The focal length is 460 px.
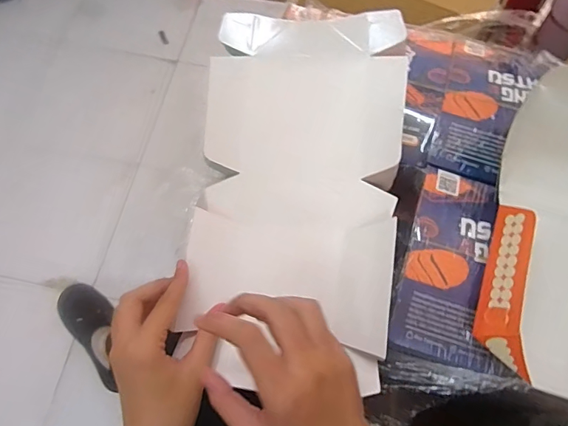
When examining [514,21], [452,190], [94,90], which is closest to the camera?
[452,190]

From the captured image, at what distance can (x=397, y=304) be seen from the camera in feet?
1.166

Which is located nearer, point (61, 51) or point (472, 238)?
point (472, 238)

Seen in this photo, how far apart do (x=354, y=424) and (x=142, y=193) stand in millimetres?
1171

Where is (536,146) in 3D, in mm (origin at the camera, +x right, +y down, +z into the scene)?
(198, -52, 360)

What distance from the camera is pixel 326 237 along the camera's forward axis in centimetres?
38.6

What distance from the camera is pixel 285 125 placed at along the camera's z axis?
420mm

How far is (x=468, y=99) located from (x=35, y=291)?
1.191m

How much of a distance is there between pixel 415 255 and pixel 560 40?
0.609 metres

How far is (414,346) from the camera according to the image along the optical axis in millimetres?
353

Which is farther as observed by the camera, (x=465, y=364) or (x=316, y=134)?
(x=316, y=134)

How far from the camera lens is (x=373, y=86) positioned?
0.396m

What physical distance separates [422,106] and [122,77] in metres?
1.419

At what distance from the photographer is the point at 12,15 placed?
1.660 m

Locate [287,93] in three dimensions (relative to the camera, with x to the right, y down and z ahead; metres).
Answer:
(0.003, -0.109, 0.420)

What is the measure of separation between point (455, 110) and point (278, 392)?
303 mm

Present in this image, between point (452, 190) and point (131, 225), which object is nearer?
point (452, 190)

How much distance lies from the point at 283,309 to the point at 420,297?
0.124m

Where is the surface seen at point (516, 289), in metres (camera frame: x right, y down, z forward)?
(0.165, 0.054, 0.323)

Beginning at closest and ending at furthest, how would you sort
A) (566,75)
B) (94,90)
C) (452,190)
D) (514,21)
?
(566,75) → (452,190) → (514,21) → (94,90)

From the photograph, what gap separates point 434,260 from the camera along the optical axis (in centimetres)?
36.4

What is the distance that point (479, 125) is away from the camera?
1.383ft

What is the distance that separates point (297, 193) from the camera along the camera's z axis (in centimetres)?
40.7
